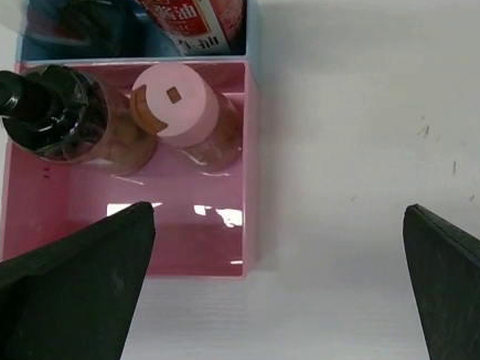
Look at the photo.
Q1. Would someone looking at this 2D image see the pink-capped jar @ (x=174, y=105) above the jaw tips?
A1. Yes.

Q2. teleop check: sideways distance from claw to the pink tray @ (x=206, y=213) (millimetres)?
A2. Left: 66 mm.

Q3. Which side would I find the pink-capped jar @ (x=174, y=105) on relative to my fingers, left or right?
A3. Left.

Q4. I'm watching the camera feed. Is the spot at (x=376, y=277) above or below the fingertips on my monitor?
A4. Below.

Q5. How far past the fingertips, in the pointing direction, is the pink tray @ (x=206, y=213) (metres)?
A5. 0.11 m.

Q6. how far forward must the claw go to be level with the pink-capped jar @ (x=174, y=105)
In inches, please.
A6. 4 in.

